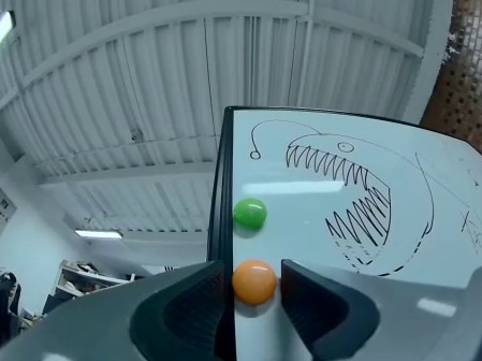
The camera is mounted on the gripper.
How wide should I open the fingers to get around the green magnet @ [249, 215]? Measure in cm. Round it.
3 cm.
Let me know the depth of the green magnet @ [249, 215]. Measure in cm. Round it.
14 cm.
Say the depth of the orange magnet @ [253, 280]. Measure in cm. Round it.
11 cm.
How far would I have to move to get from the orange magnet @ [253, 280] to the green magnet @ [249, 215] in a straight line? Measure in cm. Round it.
5 cm.
